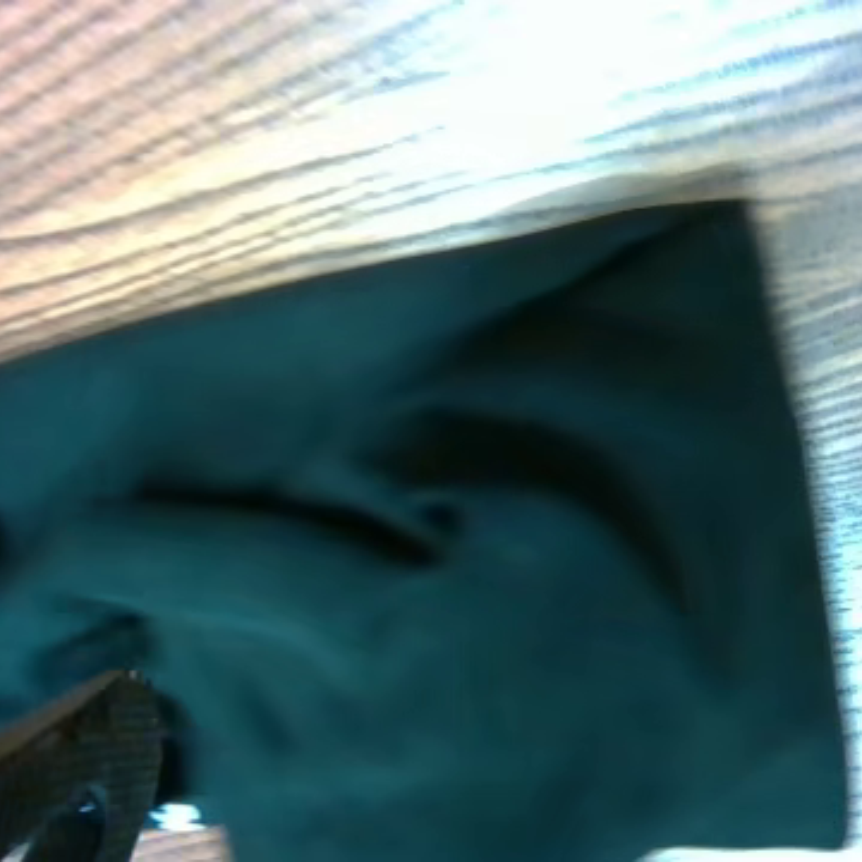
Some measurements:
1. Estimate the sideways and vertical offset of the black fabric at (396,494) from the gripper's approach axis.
3.4 cm left, 3.3 cm down
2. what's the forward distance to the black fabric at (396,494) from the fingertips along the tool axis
~11.3 cm
